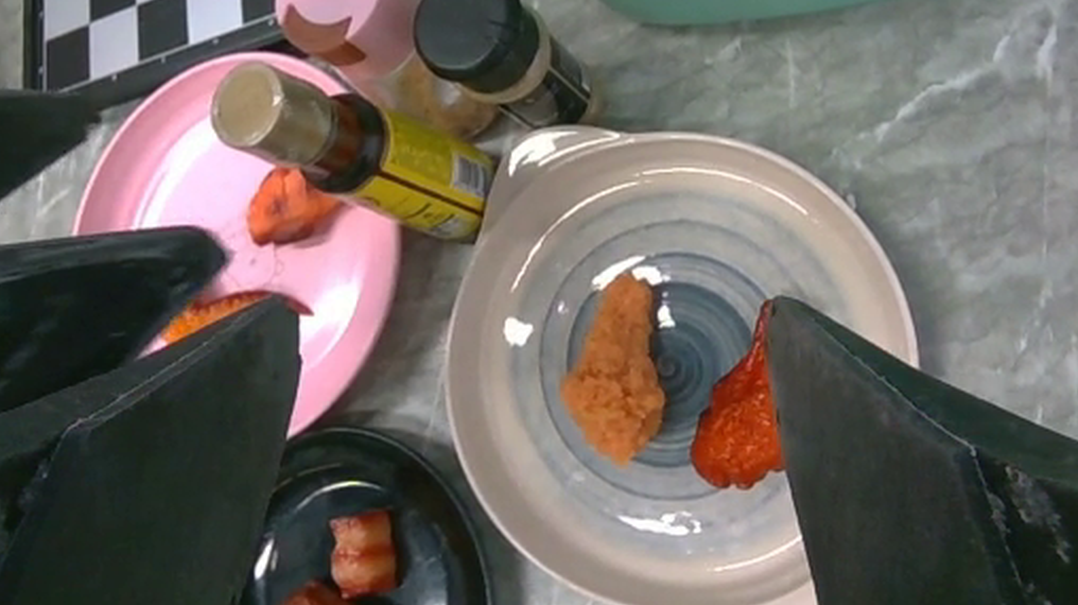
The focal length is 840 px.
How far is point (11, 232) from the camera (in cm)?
49.6
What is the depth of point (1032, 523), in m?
0.064
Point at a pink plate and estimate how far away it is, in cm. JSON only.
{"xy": [164, 173], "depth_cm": 44.8}
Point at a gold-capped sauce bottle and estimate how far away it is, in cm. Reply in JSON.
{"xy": [380, 160], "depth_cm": 29.4}
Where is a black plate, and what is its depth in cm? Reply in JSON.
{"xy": [342, 470], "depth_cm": 37.8}
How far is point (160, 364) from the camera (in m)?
0.107
